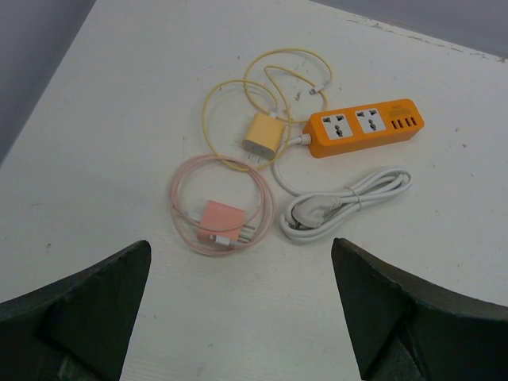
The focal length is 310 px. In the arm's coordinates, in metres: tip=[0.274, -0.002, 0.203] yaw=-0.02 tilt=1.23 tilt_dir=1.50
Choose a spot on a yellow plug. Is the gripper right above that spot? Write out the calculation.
Yellow plug: at (262, 140)
Where the gripper would land: (222, 283)
Offset right in the picture ≈ 0.038 m
Offset up in the picture ≈ 0.159 m
Picture right, in the arm's axes = (cos(yaw), sin(yaw)) = (cos(-0.02), sin(-0.02)) = (1.000, -0.020)
Picture up, in the arm's axes = (-sin(yaw), cos(yaw)) = (0.020, 1.000)
Move = offset right × picture right + offset up × picture up = 0.038 × (1.000, -0.020) + 0.159 × (0.020, 1.000) = (0.041, 0.158) m
New position = tip + move = (0.274, -0.002) + (0.041, 0.158) = (0.315, 0.156) m
Distance to move = √(0.041² + 0.158²) = 0.163 m
Lined up (within 0.02 m)? 0.163 ≥ 0.02, so no
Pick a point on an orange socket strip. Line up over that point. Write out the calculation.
Orange socket strip: at (353, 128)
Where the gripper would land: (222, 283)
Offset right in the picture ≈ 0.153 m
Offset up in the picture ≈ 0.185 m
Picture right, in the arm's axes = (cos(yaw), sin(yaw)) = (cos(-0.02), sin(-0.02)) = (1.000, -0.020)
Picture up, in the arm's axes = (-sin(yaw), cos(yaw)) = (0.020, 1.000)
Move = offset right × picture right + offset up × picture up = 0.153 × (1.000, -0.020) + 0.185 × (0.020, 1.000) = (0.157, 0.182) m
New position = tip + move = (0.274, -0.002) + (0.157, 0.182) = (0.431, 0.180) m
Distance to move = √(0.157² + 0.182²) = 0.240 m
Lined up already (within 0.02 m)? 0.240 ≥ 0.02, so no
